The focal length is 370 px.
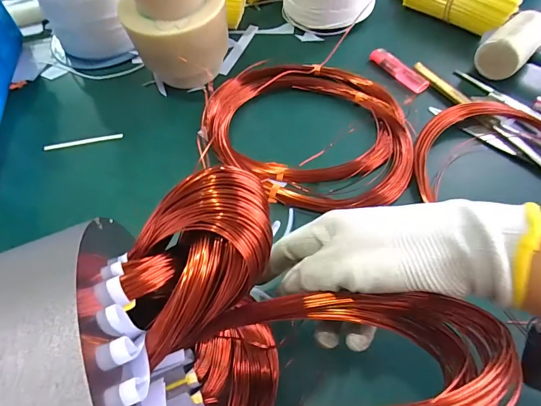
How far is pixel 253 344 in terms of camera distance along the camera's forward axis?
0.239 m

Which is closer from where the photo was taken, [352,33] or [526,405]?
[526,405]

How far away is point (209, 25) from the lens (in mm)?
380

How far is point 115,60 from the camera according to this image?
0.487 metres

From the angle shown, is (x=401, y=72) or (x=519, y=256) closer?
(x=519, y=256)

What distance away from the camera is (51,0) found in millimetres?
446

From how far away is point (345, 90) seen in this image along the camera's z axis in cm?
41.9

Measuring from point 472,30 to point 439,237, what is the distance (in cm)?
39.1

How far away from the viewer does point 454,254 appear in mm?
190

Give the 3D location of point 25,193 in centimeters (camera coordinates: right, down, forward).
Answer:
(-24.9, -0.9, 37.9)

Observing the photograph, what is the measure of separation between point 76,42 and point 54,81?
5.9cm

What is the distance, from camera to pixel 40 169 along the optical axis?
398 mm

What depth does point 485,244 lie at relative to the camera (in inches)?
7.09

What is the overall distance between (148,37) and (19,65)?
0.794 ft

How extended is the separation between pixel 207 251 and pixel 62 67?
0.451 metres

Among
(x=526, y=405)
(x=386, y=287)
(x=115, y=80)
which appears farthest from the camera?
(x=115, y=80)

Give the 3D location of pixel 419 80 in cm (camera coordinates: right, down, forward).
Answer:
(17.0, -13.9, 42.4)

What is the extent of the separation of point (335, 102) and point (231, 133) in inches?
4.76

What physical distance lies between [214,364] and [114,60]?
1.381 ft

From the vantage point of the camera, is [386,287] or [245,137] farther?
[245,137]

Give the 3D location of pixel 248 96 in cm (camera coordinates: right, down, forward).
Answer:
(-2.5, -12.1, 42.3)

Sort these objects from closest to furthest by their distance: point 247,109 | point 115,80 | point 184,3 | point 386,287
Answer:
point 386,287, point 184,3, point 247,109, point 115,80

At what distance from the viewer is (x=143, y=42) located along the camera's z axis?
1.257ft
